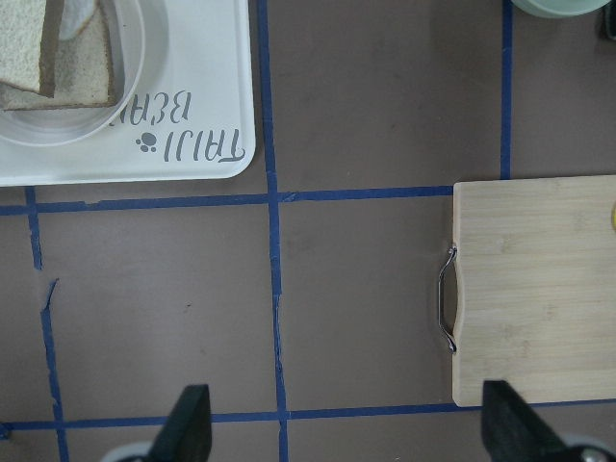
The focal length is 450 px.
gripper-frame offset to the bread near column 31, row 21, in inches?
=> Left: 9.9 in, up: 8.5 in, forward: 9.4 in.
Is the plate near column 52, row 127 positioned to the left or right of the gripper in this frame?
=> Left.
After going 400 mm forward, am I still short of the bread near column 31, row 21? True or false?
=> False.
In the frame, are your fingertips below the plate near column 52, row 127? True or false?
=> True.
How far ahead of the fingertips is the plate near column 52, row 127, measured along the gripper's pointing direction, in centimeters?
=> 29.6 cm.
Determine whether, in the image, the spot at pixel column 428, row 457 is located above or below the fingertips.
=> Below.
